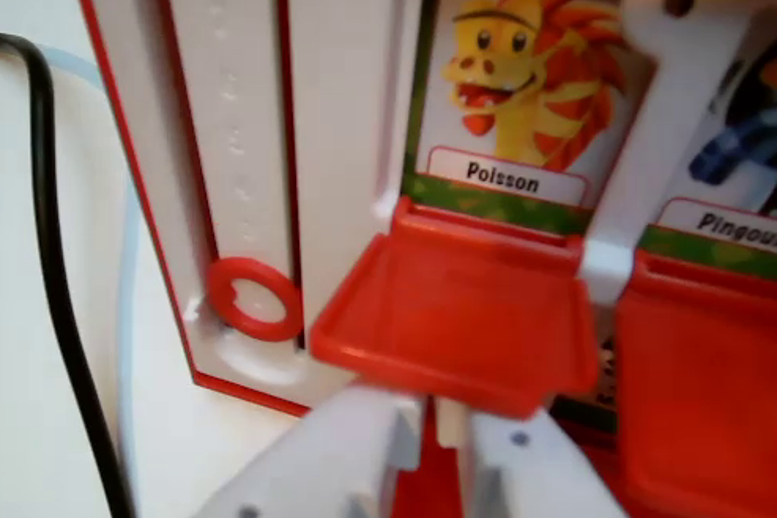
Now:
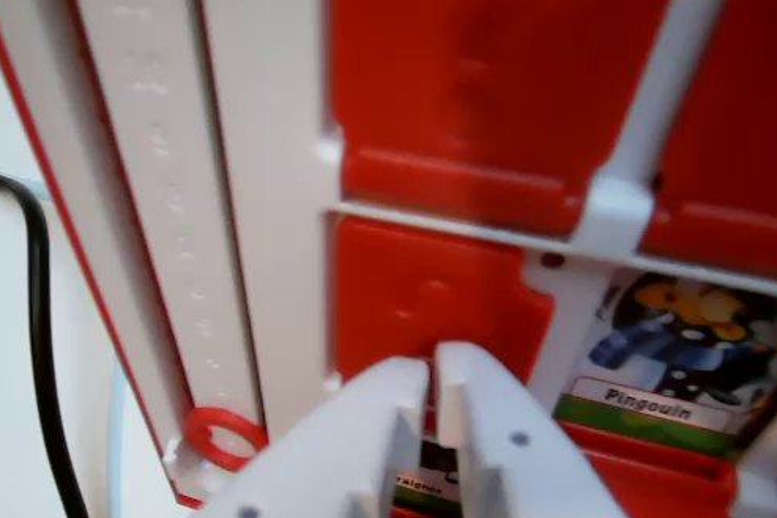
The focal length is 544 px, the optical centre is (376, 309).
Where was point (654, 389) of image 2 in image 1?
[760, 210]
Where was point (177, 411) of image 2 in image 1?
[198, 263]
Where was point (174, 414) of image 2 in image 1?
[195, 266]
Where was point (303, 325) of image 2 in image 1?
[357, 121]
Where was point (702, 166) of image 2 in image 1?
out of view
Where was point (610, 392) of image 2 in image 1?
[706, 218]
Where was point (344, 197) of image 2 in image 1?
out of view
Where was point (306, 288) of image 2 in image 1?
[366, 65]
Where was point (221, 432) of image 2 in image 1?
[247, 289]
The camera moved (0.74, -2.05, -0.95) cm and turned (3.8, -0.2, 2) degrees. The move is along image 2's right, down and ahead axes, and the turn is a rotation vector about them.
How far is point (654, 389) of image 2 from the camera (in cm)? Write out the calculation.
Match in image 1: (760, 210)
Lens distortion: small
Without the rotation = (760, 210) rotated by (-3.8, 0.2, -2) degrees = (756, 233)
Parallax in y = 233 - 389 = -156 px
Pixels from centre = 233 - 309 = -76 px
Depth = (focal length * move down - pixels from centre * move ahead) / parallax = (544 * (-2.05) - (-76) * (-0.95)) / (-156) = (-1115.2 - 72.2) / (-156) = -1187.4 / (-156) = 7.6 cm
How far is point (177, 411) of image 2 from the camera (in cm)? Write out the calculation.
Match in image 1: (198, 263)
Lens distortion: small
Without the rotation = (198, 263) rotated by (-3.8, 0.2, -2) degrees = (200, 305)
Parallax in y = 305 - 411 = -106 px
Pixels from centre = 305 - 309 = -4 px
Depth = (focal length * move down - pixels from centre * move ahead) / parallax = (544 * (-2.05) - (-4) * (-0.95)) / (-106) = (-1115.2 - 3.8) / (-106) = -1119 / (-106) = 10.6 cm
